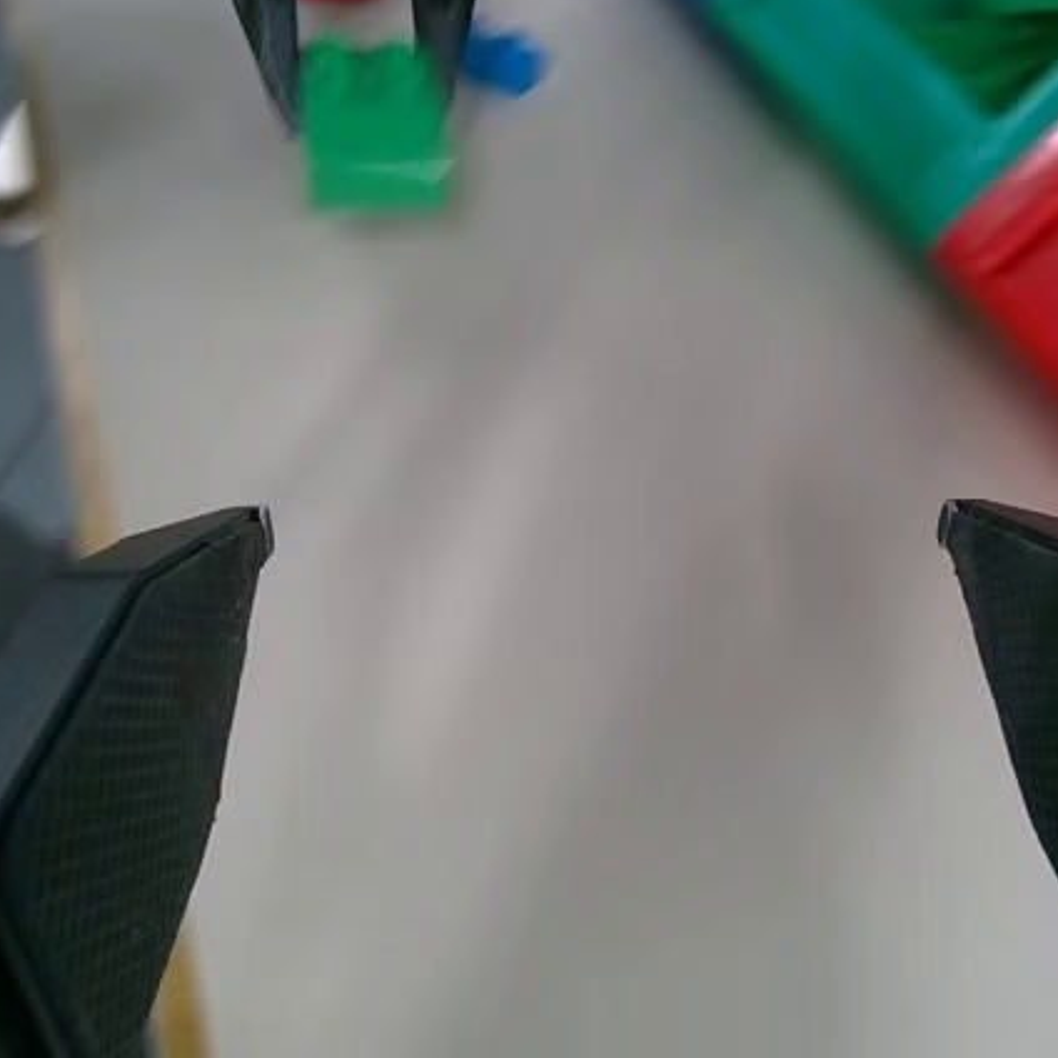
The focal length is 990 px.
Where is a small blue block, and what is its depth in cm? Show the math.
Pixel: (505, 61)
Edges: (498, 92), (512, 31)
Size in the image = sqrt((512 - 498)**2 + (92 - 31)**2) = 63 px
Physical size ~ 1.9 cm
Distance from the camera = focal length * physical size / size in the image = 990 * 1.9 / 63 = 29.9 cm
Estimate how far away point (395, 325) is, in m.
0.232
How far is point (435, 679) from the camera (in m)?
0.174
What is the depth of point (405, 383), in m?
0.221
